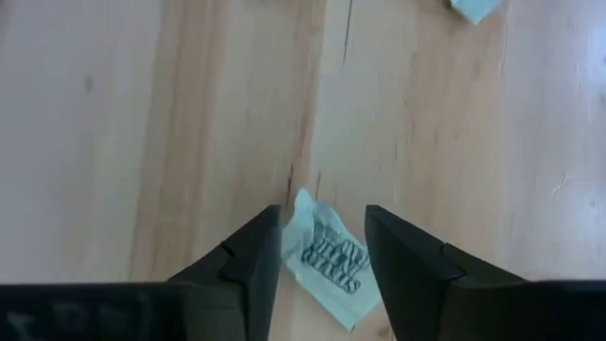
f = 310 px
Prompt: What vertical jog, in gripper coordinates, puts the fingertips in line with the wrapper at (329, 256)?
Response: down by 2.1 cm

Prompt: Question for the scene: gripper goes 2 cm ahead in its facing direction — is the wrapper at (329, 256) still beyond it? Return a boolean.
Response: false

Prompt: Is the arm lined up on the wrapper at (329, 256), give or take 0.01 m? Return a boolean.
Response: false

